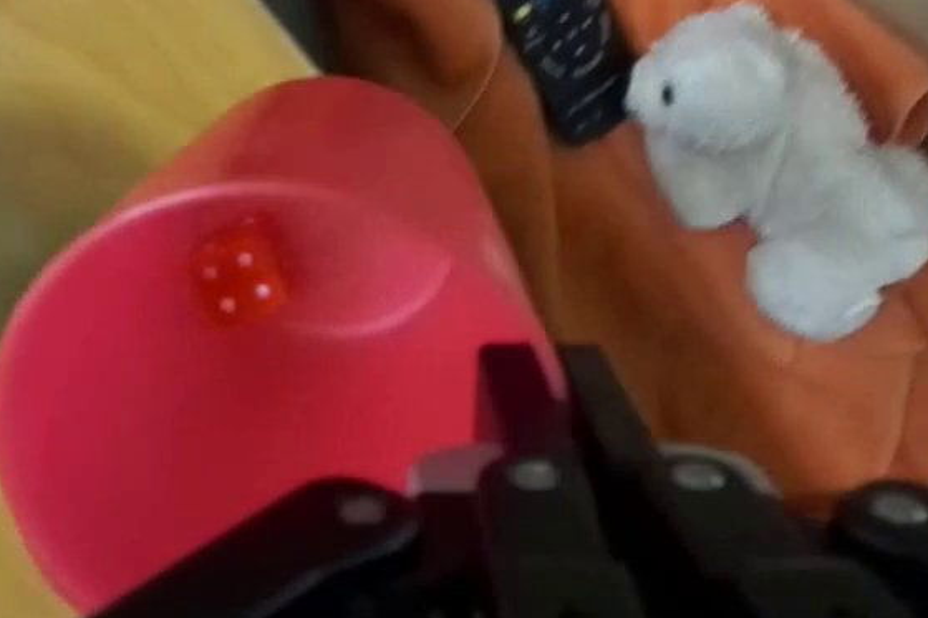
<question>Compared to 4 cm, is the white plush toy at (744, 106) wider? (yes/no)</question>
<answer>yes</answer>
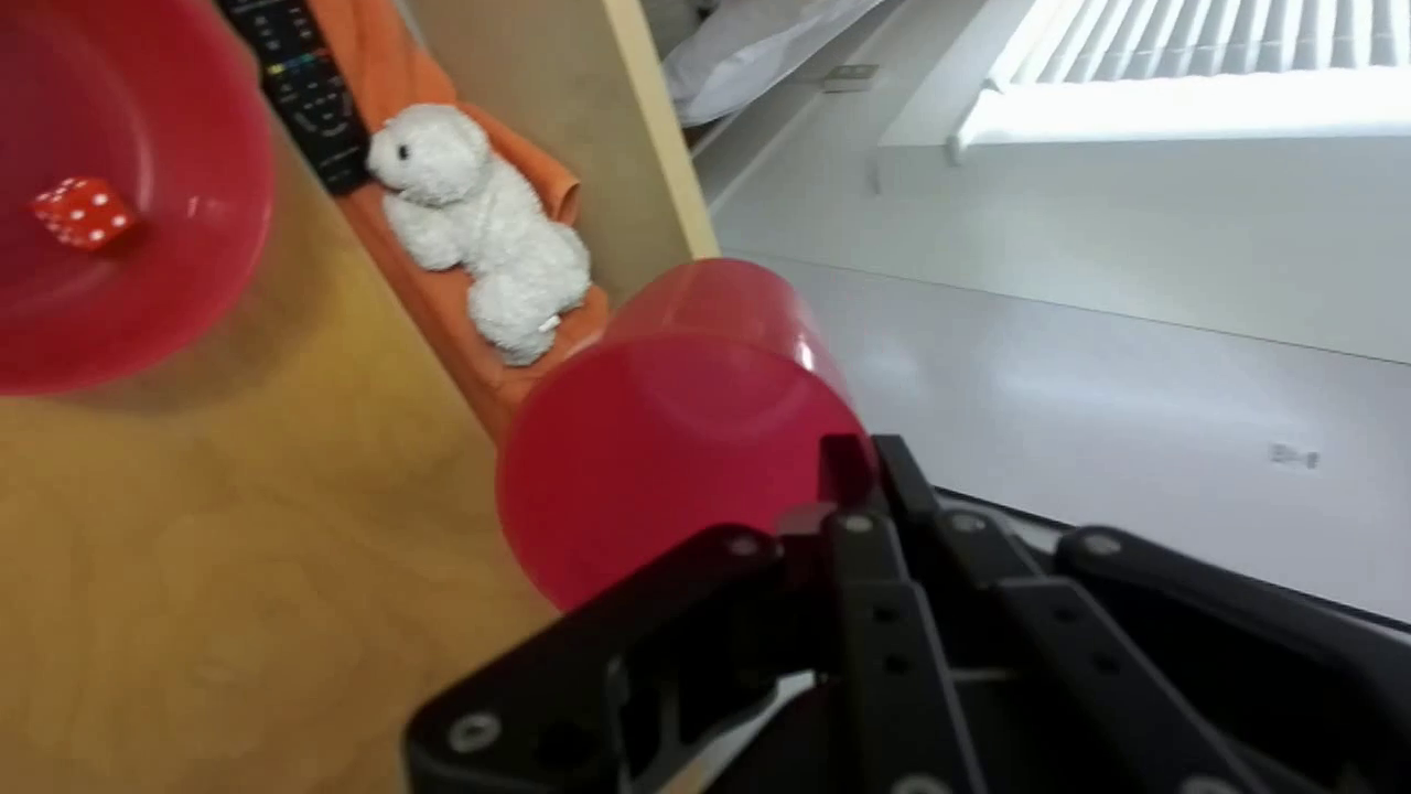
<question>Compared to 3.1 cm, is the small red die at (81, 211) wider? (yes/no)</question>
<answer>no</answer>
